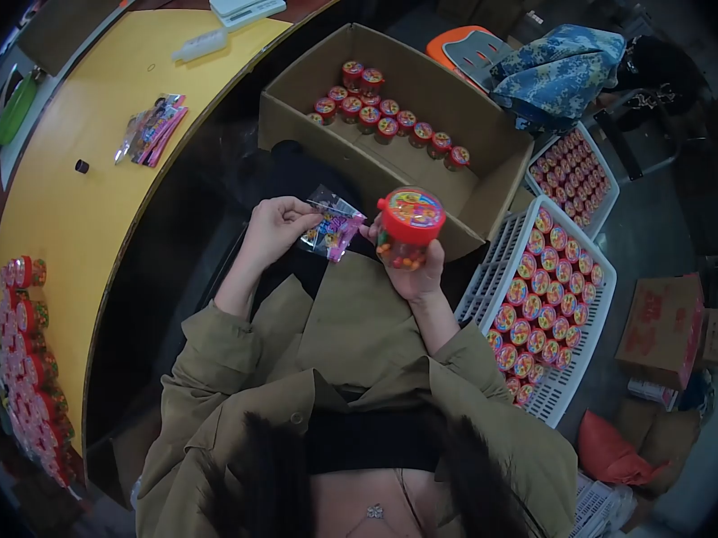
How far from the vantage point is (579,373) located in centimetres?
55.3

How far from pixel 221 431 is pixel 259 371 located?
0.226 meters

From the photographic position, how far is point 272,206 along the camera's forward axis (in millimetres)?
328

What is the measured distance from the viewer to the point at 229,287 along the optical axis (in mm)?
316

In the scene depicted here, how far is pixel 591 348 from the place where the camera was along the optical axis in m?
0.559

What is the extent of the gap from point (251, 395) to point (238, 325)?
148 mm

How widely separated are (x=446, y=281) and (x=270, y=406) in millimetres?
800

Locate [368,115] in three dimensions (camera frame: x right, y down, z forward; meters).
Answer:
(0.028, -0.479, 0.767)

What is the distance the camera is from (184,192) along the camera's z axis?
0.695 meters

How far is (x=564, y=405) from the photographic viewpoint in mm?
540

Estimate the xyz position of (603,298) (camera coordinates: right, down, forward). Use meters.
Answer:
(0.742, 0.091, 0.588)

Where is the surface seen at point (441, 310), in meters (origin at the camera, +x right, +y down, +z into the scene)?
(0.113, 0.057, 0.363)

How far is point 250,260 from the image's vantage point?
31.9 centimetres

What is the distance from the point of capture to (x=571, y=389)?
0.548 m

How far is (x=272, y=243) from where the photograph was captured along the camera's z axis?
0.321 metres

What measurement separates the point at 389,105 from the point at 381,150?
158 millimetres
